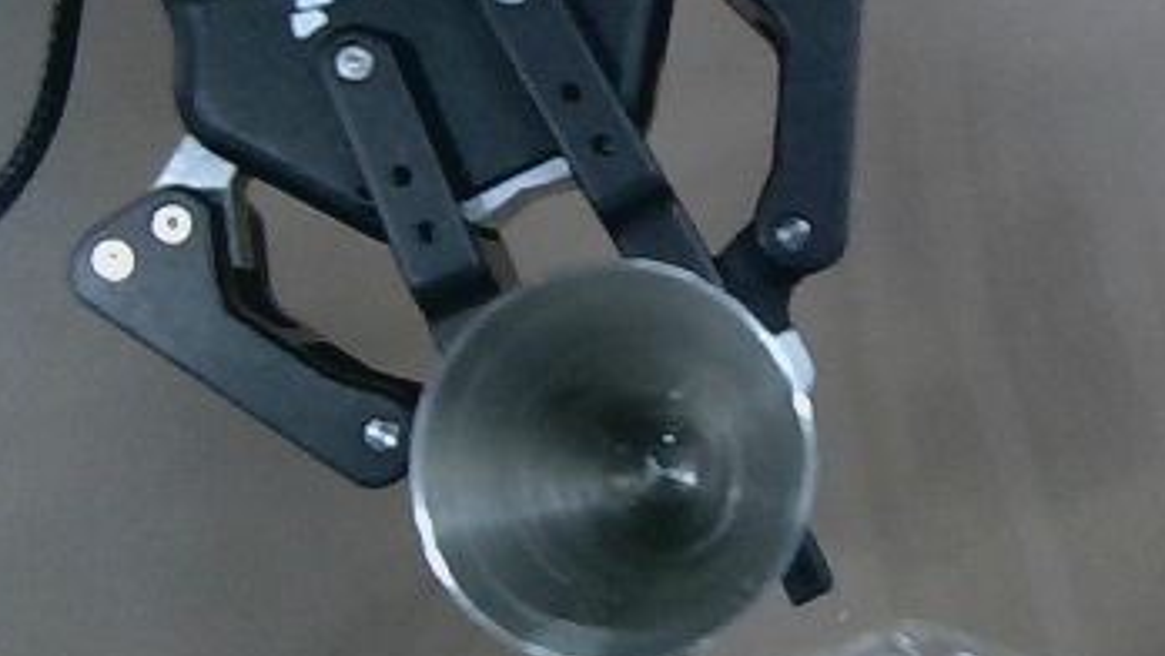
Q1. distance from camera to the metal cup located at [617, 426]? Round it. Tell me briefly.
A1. That's 21 cm.

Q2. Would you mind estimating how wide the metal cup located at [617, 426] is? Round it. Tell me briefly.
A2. It's about 5 cm across.

